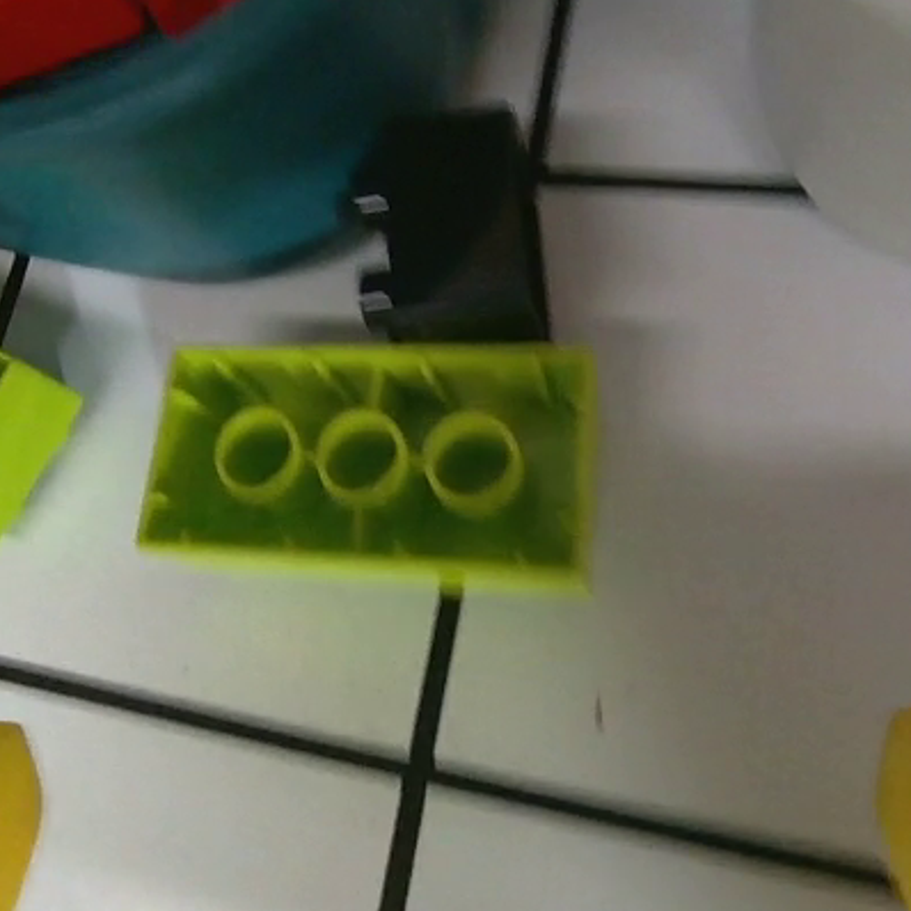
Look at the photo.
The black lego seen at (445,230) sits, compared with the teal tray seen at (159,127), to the right in the photo.
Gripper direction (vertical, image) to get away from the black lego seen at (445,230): down.
